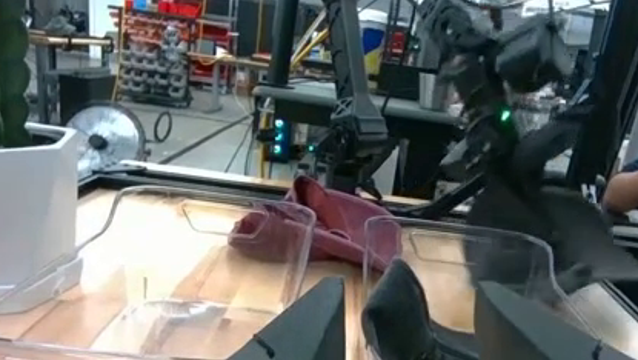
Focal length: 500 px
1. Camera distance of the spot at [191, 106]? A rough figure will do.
About 424 cm.
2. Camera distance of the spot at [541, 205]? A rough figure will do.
About 59 cm.
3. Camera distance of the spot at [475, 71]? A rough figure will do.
About 57 cm.
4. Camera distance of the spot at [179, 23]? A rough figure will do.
About 415 cm.
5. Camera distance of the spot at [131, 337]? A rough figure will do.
About 42 cm.
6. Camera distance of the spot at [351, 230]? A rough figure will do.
About 67 cm.
